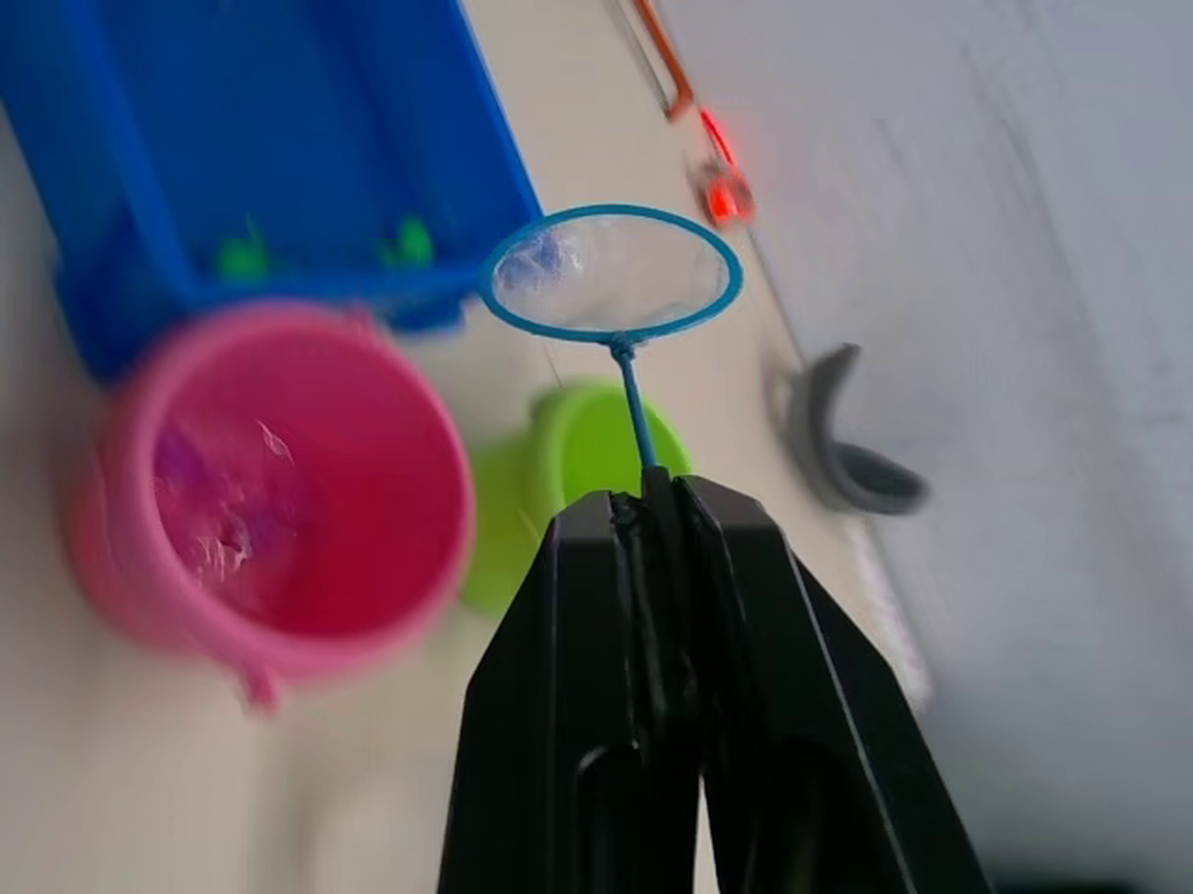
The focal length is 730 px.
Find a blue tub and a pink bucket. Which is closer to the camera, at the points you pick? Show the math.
Blue tub: at (396, 107), depth ≈ 35.6 cm
Pink bucket: at (271, 513), depth ≈ 24.5 cm
Comparison: 24.5 < 35.6
Closer: pink bucket
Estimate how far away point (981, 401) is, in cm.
64.7
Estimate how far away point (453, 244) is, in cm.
35.2
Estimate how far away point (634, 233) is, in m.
0.221
